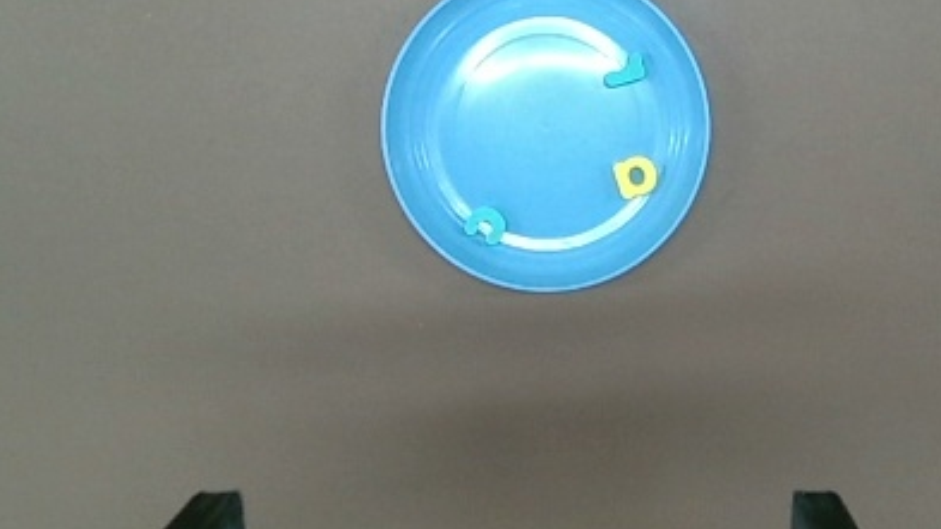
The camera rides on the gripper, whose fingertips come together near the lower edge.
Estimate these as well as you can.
Ignoring left-right and up-down, how far ahead of the fingers along the gripper's pointing direction is the blue plate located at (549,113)? Round it. Reply in plain English.

The blue plate is 42 cm ahead.

